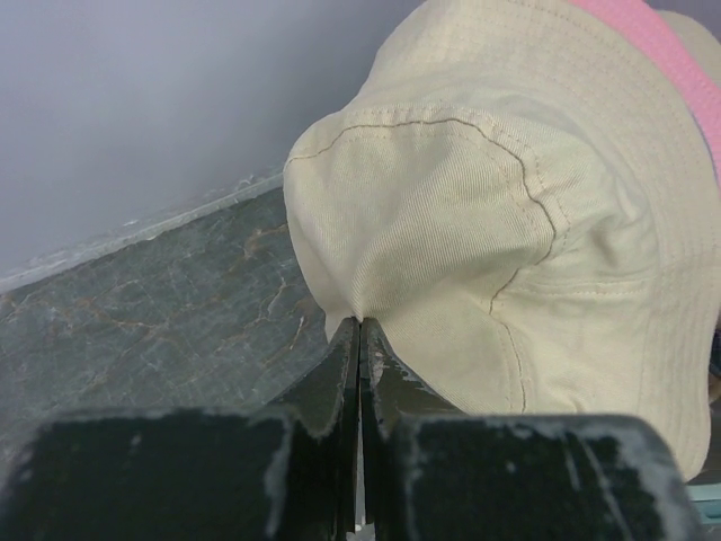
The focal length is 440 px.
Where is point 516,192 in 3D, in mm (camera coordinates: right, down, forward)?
(49, -25, 143)

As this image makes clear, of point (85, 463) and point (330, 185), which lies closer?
point (85, 463)

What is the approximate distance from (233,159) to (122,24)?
159 millimetres

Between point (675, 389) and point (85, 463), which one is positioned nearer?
point (85, 463)

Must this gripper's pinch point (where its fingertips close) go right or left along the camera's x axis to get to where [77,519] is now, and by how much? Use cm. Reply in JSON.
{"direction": "left", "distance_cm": 1.7}

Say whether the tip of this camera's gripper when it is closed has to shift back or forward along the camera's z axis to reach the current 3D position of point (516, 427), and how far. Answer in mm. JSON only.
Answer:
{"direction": "back", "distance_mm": 116}

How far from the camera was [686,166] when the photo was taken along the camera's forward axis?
0.633 feet

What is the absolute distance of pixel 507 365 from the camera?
0.526 feet

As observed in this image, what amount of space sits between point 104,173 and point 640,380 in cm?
40.6

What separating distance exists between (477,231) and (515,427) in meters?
0.115

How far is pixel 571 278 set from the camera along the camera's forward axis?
0.163 m

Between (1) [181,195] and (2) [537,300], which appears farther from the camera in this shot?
(1) [181,195]

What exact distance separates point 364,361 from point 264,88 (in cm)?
33.6

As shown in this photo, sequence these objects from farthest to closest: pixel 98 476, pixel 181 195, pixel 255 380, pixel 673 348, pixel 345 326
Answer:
pixel 181 195
pixel 255 380
pixel 673 348
pixel 345 326
pixel 98 476

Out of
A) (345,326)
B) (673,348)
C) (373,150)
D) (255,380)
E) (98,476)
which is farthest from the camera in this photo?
(255,380)

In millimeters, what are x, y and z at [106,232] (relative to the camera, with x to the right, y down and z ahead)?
(-253, -36, 423)

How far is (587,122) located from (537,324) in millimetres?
85

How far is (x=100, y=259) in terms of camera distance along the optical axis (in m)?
0.435

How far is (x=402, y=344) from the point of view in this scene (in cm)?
15.4

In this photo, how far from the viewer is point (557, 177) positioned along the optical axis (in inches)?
5.66

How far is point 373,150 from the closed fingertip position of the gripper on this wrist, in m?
0.062

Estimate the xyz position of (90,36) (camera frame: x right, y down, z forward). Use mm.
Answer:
(-176, -148, 276)

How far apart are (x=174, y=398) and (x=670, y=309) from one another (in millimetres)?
374

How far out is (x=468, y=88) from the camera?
6.34 inches

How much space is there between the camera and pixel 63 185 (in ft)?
1.176

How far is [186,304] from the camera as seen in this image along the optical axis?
42.2 cm

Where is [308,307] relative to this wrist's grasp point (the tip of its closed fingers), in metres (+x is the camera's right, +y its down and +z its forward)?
(-0.055, 0.017, 0.278)
